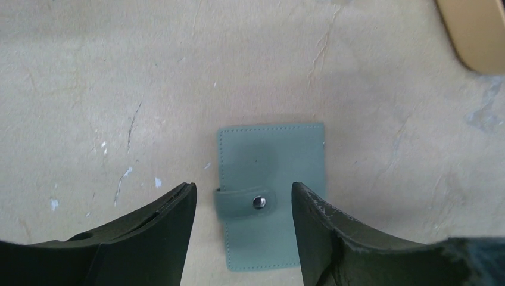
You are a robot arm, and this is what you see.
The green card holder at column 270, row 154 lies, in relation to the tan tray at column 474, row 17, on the left side of it in the image.
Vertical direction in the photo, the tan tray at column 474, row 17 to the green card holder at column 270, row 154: down.
